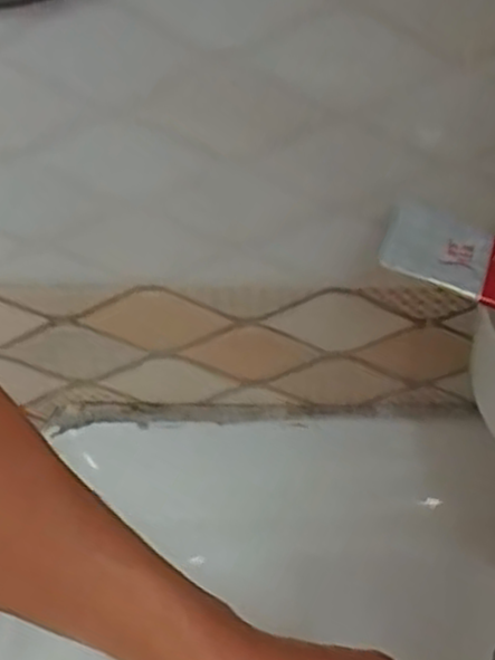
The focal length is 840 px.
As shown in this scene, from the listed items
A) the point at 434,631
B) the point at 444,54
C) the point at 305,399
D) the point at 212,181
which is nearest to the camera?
the point at 444,54

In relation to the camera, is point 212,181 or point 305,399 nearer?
point 212,181

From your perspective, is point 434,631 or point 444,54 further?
point 434,631

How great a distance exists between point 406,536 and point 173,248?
25.2cm

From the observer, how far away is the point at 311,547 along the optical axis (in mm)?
584

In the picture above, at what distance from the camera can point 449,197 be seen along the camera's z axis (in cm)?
47.5

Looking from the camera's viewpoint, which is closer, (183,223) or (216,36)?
(216,36)

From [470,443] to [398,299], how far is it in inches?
5.33

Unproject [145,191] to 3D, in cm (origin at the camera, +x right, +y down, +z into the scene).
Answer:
(-5.5, -7.7, 49.5)

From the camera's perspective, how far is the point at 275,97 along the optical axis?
1.462 feet

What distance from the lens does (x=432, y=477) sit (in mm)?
587

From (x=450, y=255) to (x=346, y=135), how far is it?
8.5cm

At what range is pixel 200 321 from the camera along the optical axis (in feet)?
1.842

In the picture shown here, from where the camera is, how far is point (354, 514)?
57.3 cm

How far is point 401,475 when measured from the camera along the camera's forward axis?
0.590 m

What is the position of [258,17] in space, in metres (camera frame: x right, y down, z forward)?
(0.007, -0.148, 0.417)

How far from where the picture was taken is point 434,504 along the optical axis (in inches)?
22.81

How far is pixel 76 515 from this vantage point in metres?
0.351

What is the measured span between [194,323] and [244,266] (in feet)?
0.198

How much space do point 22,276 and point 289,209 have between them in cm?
17.4

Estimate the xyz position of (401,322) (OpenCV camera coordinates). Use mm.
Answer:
(103, -5, 551)

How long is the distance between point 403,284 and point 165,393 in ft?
0.628

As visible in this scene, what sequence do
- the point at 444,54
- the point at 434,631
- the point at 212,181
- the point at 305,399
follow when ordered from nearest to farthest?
the point at 444,54 → the point at 212,181 → the point at 434,631 → the point at 305,399
